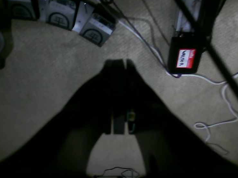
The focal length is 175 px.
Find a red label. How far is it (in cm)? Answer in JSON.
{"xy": [184, 56], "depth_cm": 58.1}
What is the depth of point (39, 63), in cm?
72.1
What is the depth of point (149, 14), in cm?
58.5
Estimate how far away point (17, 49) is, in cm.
68.3
